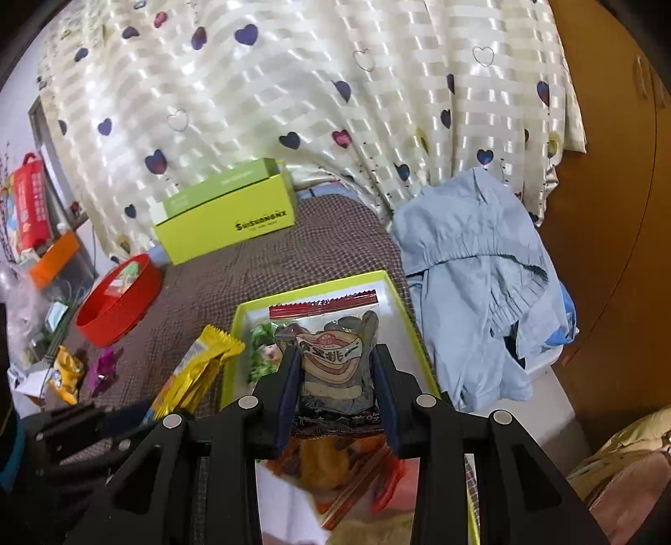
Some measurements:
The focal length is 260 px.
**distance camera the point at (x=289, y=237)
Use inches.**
15.0 in.

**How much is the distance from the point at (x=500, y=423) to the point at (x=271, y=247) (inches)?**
14.2 in.

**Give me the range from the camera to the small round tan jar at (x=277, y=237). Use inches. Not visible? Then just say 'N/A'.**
N/A

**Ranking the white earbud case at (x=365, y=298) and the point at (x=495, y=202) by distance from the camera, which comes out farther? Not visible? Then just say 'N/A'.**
N/A

